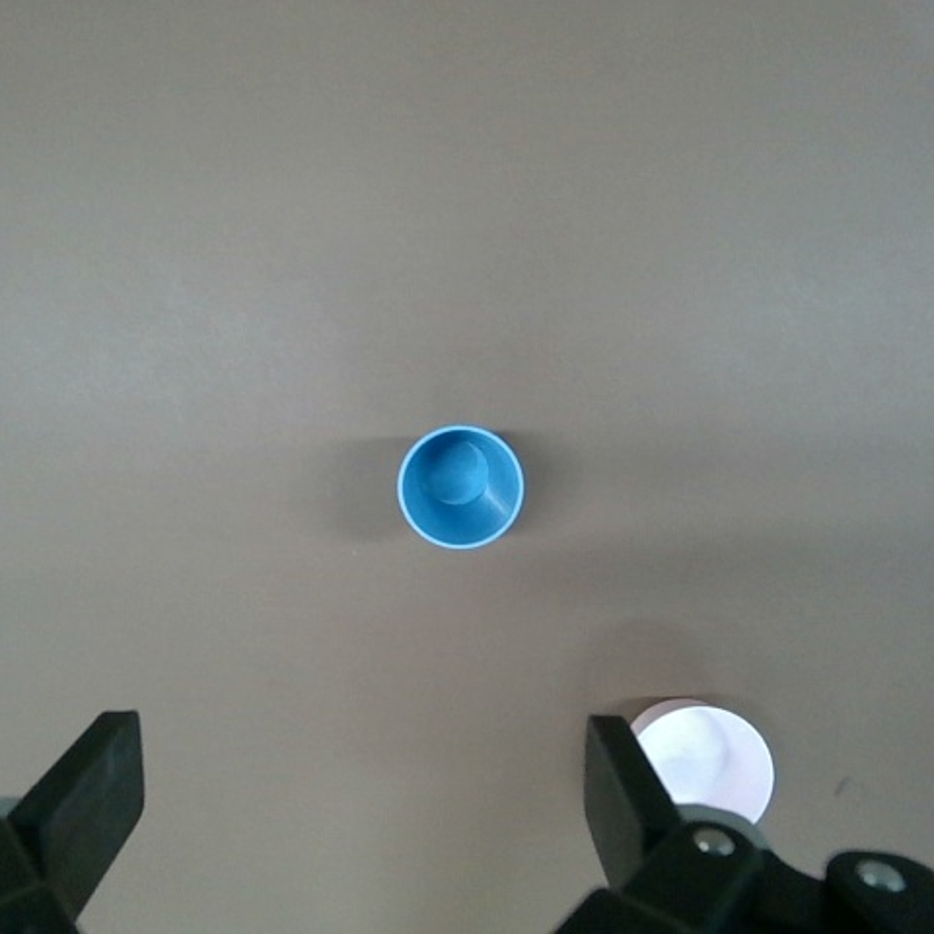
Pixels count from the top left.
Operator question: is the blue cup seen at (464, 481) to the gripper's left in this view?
No.
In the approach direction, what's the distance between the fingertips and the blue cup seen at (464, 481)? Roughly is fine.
Approximately 44 cm.
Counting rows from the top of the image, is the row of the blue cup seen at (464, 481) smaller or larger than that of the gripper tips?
Smaller.
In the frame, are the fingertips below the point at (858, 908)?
No.
